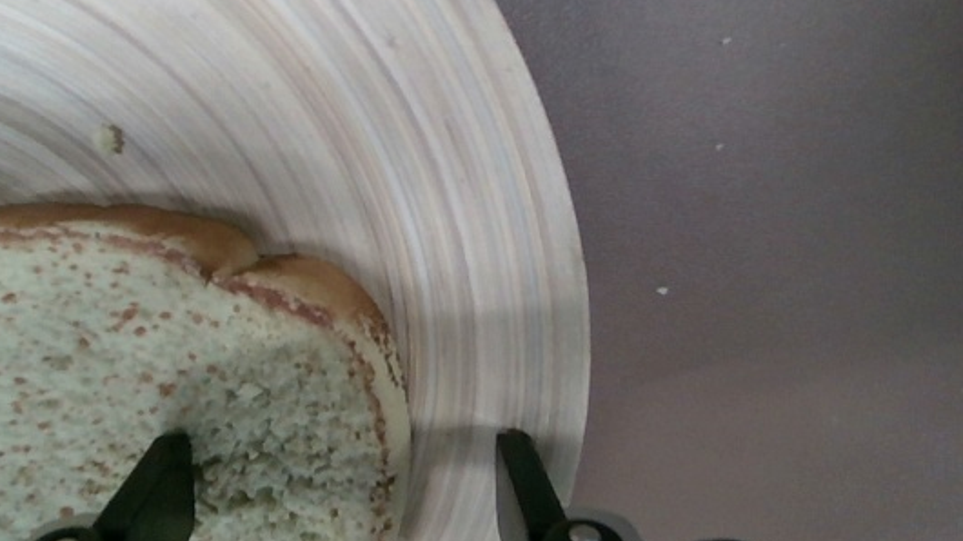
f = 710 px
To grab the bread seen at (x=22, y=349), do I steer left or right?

Pretty sure it's left.

